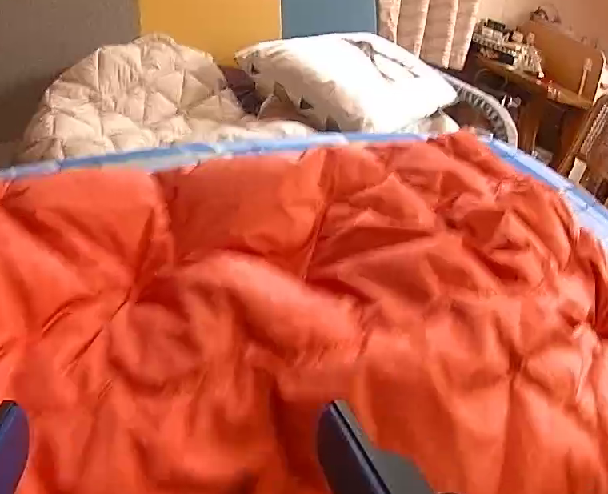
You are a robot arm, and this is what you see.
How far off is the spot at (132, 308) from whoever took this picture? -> About 182 mm.
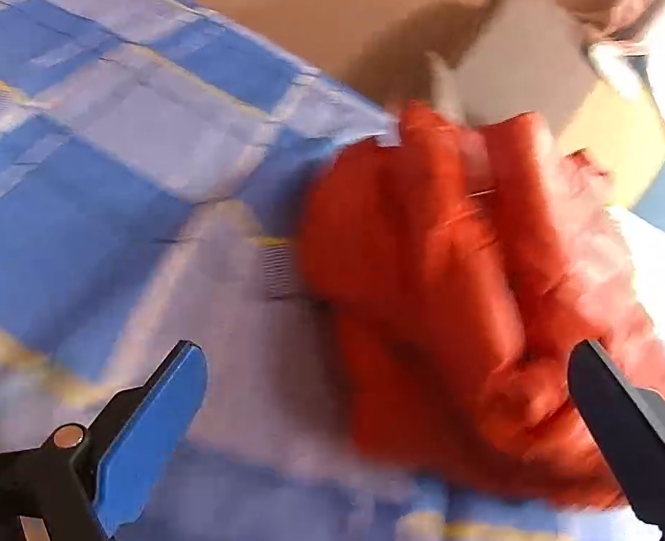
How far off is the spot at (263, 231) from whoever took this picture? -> About 275 mm.
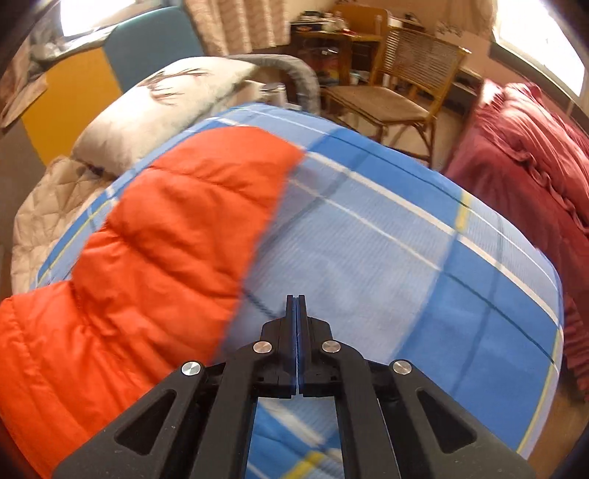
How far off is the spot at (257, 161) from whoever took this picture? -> About 159 mm.
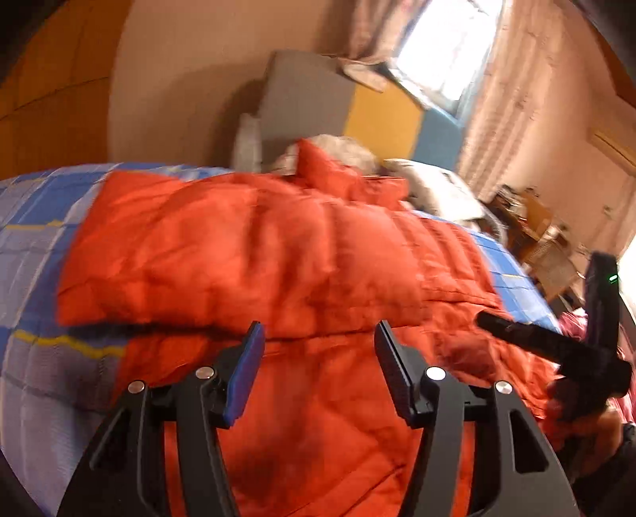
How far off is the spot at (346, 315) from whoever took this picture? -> About 181 mm.
